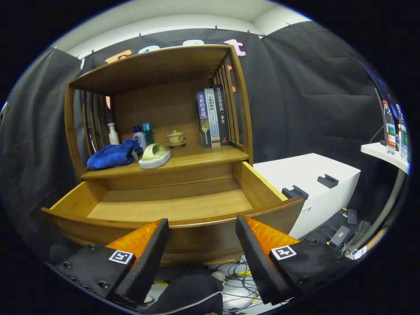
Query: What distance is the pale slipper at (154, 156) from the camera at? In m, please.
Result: 0.368 m
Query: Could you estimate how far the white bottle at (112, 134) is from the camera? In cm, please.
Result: 56.4 cm
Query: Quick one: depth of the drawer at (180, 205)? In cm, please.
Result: 38.2 cm
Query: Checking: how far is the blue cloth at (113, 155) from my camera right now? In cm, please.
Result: 40.1 cm
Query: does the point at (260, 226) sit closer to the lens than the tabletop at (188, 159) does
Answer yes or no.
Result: yes
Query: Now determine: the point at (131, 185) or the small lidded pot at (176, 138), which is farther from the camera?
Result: the small lidded pot at (176, 138)
